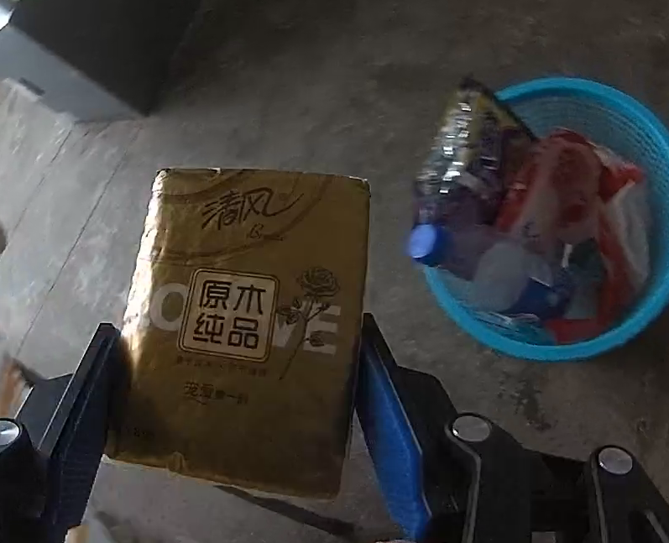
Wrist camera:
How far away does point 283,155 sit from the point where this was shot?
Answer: 0.860 metres
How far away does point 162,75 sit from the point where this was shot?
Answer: 1.098 metres
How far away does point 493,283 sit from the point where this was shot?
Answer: 0.414 metres
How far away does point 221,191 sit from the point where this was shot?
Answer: 0.124 metres
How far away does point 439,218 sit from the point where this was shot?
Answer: 0.396 metres
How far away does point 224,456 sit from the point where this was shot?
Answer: 0.107 metres
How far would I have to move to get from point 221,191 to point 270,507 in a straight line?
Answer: 0.665 metres
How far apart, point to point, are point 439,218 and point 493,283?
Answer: 0.073 metres
